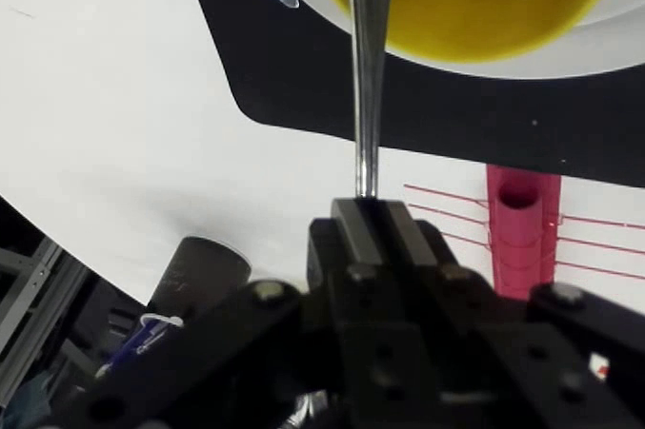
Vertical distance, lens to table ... 27 centimeters.
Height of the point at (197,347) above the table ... 24 centimeters.
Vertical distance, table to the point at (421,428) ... 25 centimeters.
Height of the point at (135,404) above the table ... 25 centimeters.
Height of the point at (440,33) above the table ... 10 centimeters.
